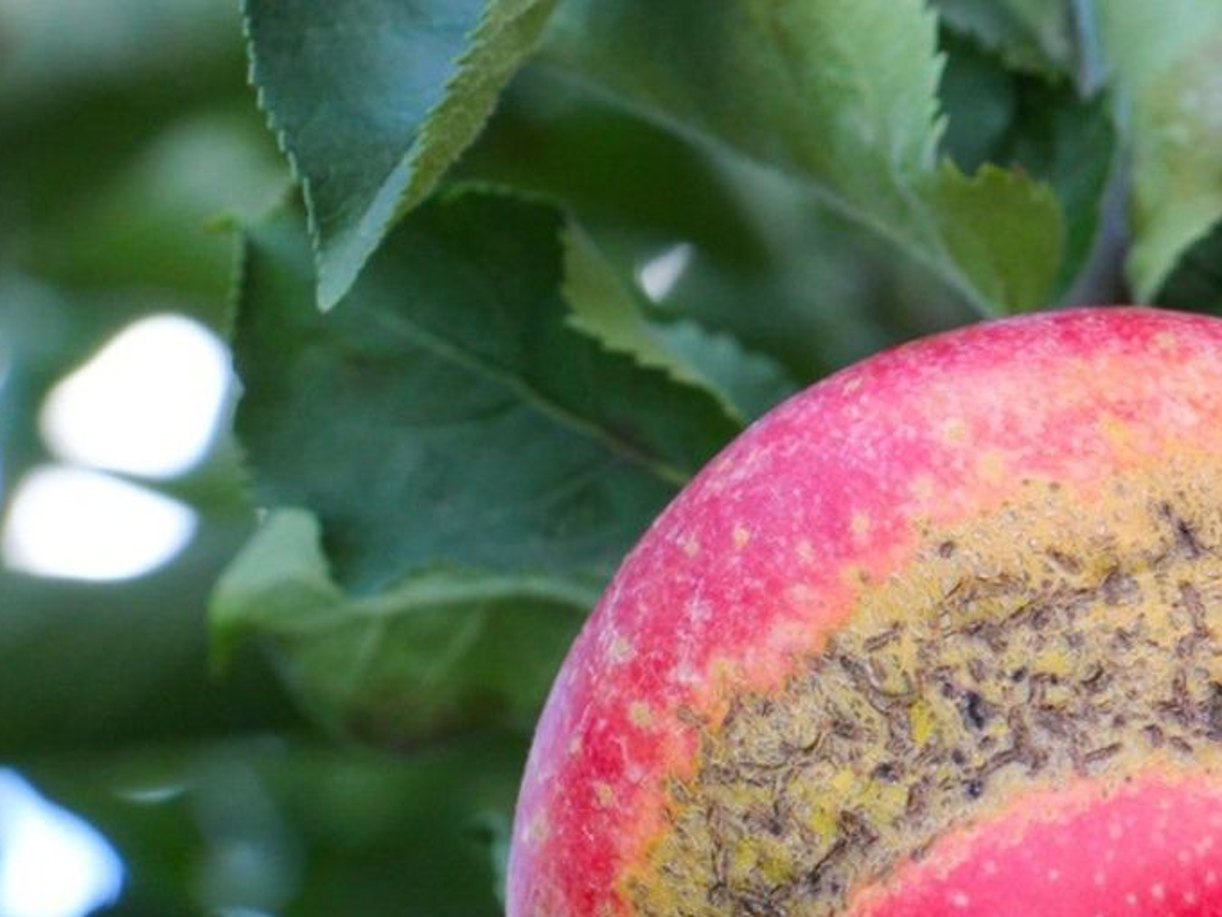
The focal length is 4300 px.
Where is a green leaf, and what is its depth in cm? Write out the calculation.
Pixel: (444, 462)
Opposite edges: (344, 730), (547, 205)
Size in pixels = √((547 − 344)² + (730 − 205)²) = 563 px
Physical size ≈ 4.3 cm
Depth = focal length × physical size ÷ size in pixels = 4300 × 4.3 ÷ 563 = 32.8 cm
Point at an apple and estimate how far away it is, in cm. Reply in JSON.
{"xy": [1089, 901], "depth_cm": 25.4}
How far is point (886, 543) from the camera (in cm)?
26.8
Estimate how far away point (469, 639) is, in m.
0.350
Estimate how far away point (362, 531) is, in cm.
32.7
